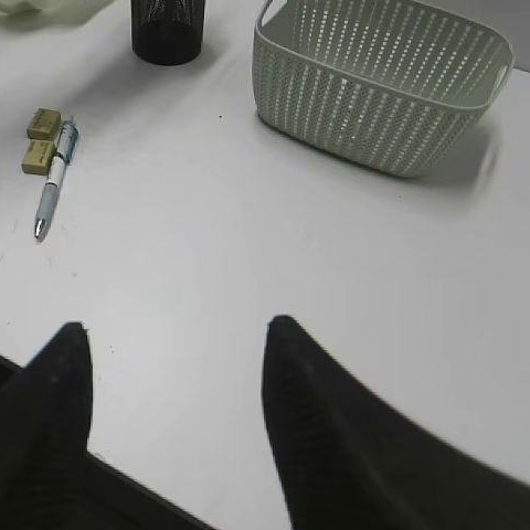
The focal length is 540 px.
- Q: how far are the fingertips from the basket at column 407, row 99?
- Right now, the basket at column 407, row 99 is 14.5 in from the gripper tips.
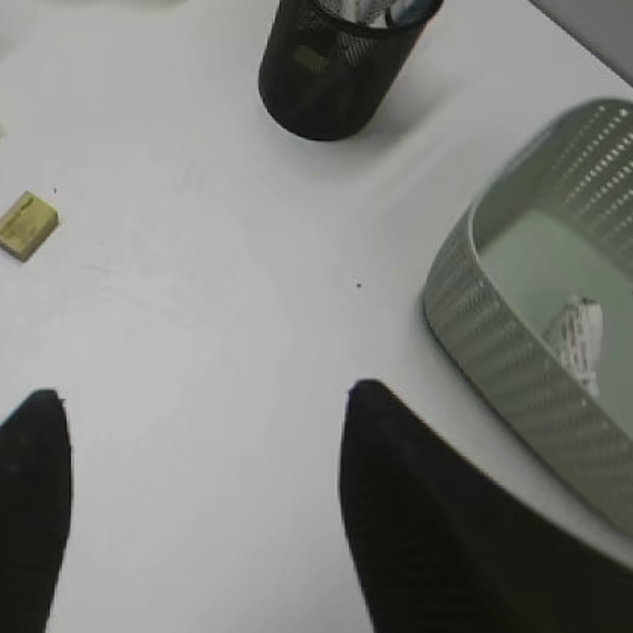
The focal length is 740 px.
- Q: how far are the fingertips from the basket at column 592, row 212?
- Right now, the basket at column 592, row 212 is 15.1 in from the gripper tips.
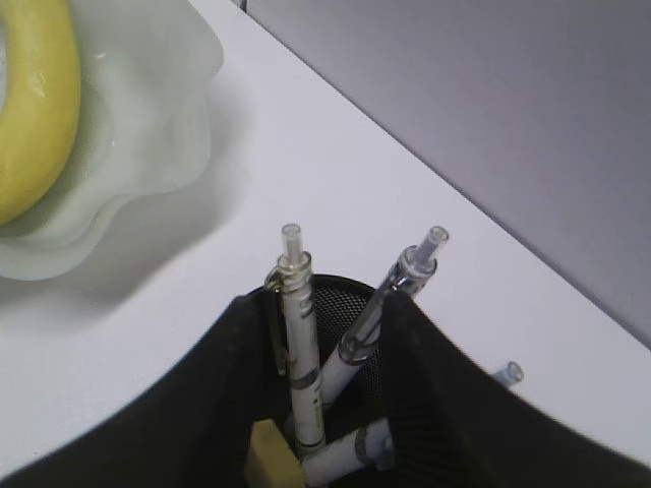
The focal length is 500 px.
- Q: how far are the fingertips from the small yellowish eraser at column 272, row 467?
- Right now, the small yellowish eraser at column 272, row 467 is 3.1 in from the gripper tips.
